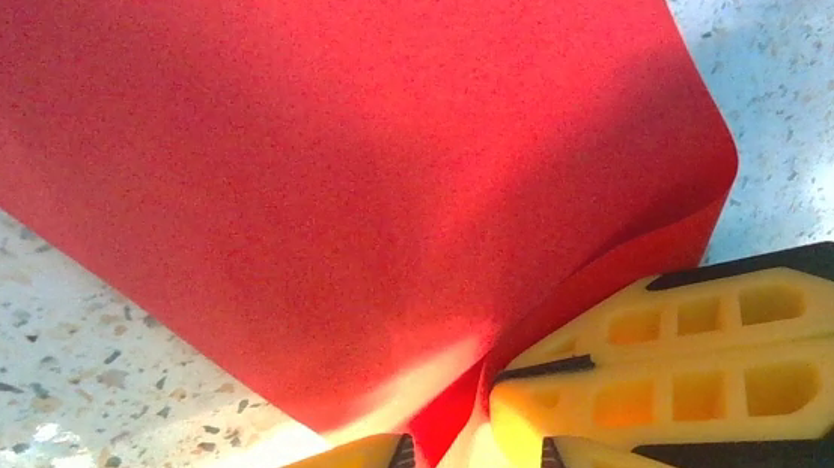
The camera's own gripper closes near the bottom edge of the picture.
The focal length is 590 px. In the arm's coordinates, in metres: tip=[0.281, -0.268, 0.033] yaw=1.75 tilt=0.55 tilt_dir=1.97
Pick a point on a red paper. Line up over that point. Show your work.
Red paper: pixel (334, 124)
Spot straight below the gripper: (419, 394)
Offset right in the image ≈ -0.012 m
Offset up in the image ≈ 0.051 m
Image right, in the arm's axes = (cos(yaw), sin(yaw)) = (cos(1.75), sin(1.75)) = (-0.178, 0.984)
Image up, in the arm's axes = (-sin(yaw), cos(yaw)) = (-0.984, -0.178)
Move = offset right * image right + offset up * image up = -0.012 * (-0.178, 0.984) + 0.051 * (-0.984, -0.178) = (-0.048, -0.021) m
Target = tip + move = (0.281, -0.268) + (-0.048, -0.021) = (0.233, -0.289) m
Length of the move = sqrt((-0.048)^2 + (-0.021)^2) = 0.052 m
Lined up already (within 0.02 m)? 0.052 >= 0.02, so no
